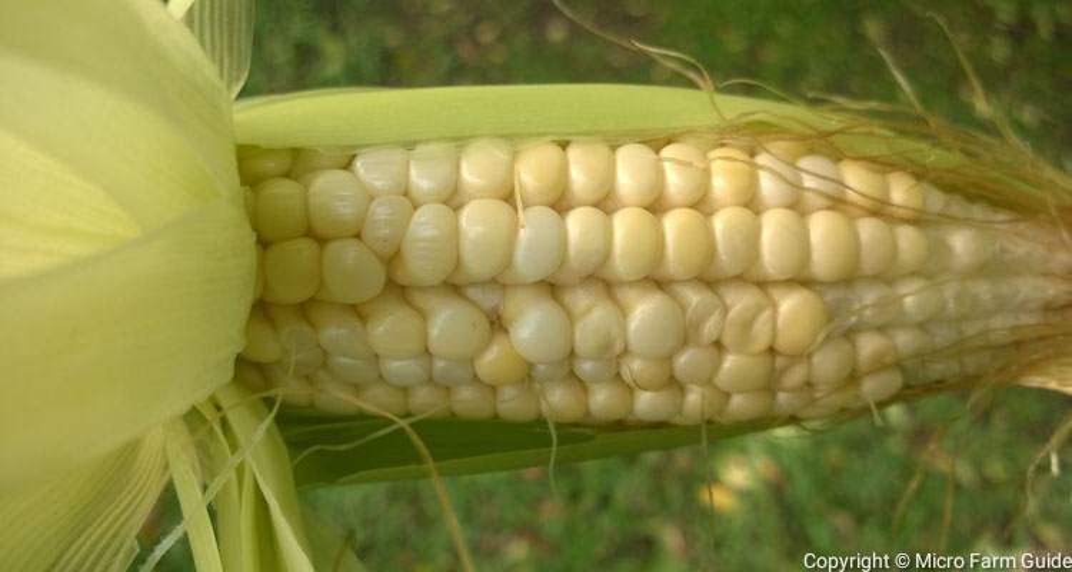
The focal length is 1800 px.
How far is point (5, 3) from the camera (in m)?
0.235
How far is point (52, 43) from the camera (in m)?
0.239
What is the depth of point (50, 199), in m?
0.256
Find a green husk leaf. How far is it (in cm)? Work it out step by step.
Location: (538, 119)
Endpoints: (235, 113), (949, 159)
Size in the image = √((949 - 235)² + (159 - 113)²) = 715 px
Real size ≈ 11.6 cm
Distance from the camera = focal length × real size / size in the image = 1800 × 11.6 / 715 = 29.2 cm
